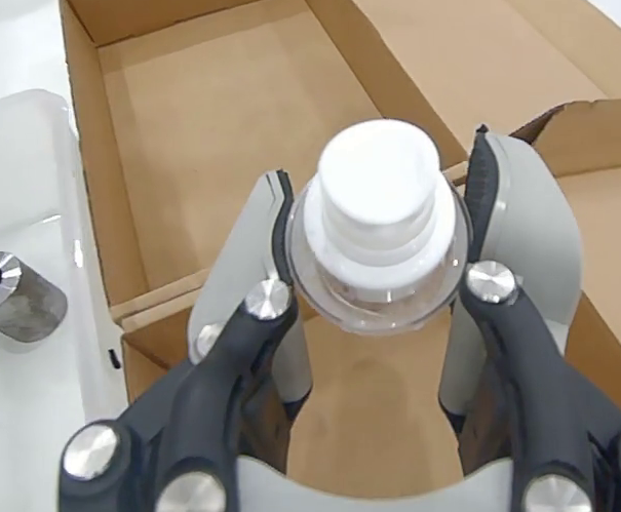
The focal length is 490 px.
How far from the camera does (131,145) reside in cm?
40.7

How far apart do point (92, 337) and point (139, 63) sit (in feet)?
1.012

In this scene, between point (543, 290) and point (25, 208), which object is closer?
point (543, 290)

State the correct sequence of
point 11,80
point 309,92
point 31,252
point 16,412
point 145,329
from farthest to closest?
1. point 11,80
2. point 309,92
3. point 31,252
4. point 16,412
5. point 145,329

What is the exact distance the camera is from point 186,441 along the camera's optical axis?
74mm

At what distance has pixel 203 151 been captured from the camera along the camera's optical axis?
0.394m

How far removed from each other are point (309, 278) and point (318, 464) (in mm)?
209

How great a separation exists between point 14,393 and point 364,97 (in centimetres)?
31.0

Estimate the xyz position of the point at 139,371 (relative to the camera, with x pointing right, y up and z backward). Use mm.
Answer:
(-84, -55, -268)

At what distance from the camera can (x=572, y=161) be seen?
0.279 metres

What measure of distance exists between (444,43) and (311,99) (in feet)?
0.396

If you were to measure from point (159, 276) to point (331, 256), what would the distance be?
27.2cm

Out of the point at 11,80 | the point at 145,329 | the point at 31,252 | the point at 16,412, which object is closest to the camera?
the point at 145,329

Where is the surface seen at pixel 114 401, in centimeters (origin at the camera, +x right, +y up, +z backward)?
(-8.0, -5.9, -22.8)

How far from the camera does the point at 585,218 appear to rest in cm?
26.3

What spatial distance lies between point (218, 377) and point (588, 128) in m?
0.269

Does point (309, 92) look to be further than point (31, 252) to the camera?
Yes

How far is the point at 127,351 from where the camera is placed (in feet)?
0.860

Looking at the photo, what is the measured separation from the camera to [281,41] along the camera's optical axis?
1.453ft

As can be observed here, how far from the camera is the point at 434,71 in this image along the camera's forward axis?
12.74 inches

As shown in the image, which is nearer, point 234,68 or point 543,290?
point 543,290

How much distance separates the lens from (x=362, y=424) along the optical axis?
28.9 centimetres

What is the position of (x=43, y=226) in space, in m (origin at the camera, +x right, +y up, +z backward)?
(-0.192, 0.023, -0.386)
